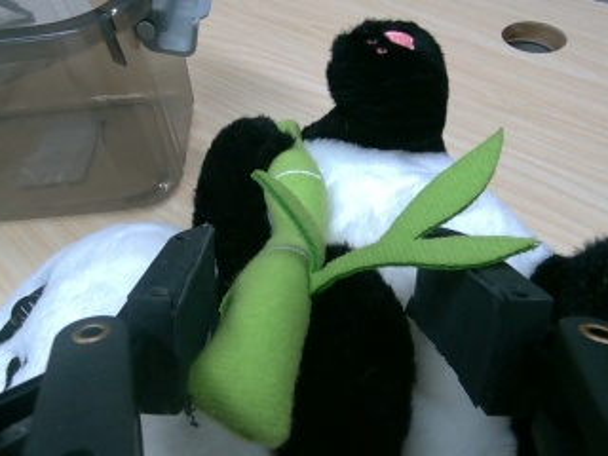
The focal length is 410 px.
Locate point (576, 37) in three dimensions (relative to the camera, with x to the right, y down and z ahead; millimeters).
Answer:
(226, -159, 354)

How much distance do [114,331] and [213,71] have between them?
0.33 meters

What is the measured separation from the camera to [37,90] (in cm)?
18.7

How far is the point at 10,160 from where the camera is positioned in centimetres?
21.7

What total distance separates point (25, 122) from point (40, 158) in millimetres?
27

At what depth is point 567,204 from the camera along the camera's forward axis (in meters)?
0.25

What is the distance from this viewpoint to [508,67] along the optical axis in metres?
0.33

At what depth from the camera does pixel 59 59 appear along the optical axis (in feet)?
0.58

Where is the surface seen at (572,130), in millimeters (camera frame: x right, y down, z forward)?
(182, -66, 289)

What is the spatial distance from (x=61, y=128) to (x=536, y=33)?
0.38 m

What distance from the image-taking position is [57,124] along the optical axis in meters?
0.20

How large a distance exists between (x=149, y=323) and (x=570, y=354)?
0.213 ft

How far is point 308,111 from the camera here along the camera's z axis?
0.31 m

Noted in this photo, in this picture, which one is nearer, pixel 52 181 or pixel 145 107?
pixel 145 107

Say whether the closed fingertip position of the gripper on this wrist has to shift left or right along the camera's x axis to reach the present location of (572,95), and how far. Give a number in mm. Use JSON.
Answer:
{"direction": "right", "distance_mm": 193}

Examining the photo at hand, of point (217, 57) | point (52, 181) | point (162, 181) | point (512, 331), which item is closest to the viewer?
point (512, 331)

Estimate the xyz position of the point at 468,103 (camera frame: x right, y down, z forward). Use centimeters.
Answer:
(12.1, -9.2, 31.1)

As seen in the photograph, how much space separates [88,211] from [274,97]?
163 mm

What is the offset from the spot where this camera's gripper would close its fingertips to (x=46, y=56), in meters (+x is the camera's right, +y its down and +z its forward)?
(-0.116, -0.082, 0.062)

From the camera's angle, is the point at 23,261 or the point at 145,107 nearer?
the point at 145,107

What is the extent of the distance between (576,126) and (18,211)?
377mm

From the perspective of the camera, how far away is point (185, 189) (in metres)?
0.27

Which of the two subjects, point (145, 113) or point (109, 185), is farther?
point (109, 185)

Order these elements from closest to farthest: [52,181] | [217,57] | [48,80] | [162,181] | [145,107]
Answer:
[48,80]
[145,107]
[52,181]
[162,181]
[217,57]

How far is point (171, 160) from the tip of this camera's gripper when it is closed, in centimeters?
17.3

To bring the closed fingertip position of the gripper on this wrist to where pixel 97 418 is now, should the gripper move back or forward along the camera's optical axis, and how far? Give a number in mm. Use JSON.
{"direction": "back", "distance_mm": 66}

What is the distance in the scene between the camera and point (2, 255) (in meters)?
0.25
